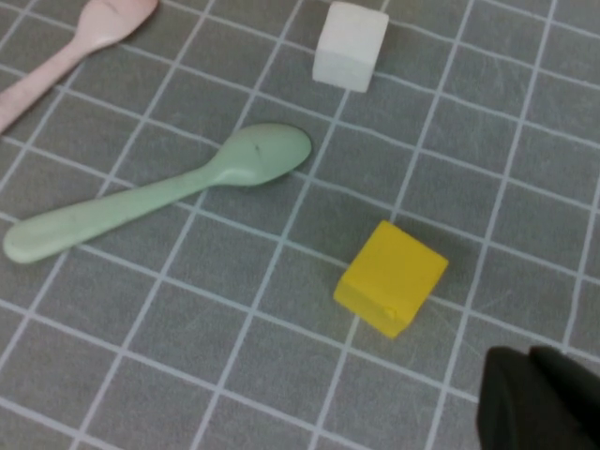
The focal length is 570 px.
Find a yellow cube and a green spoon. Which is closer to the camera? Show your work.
Yellow cube: pixel (395, 272), depth ~ 24.8 cm
Green spoon: pixel (261, 152), depth ~ 29.2 cm
Compare the depths: 24.8 < 29.2
Closer: yellow cube
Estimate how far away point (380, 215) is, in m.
0.297
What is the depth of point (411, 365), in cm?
26.9
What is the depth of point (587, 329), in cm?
28.0
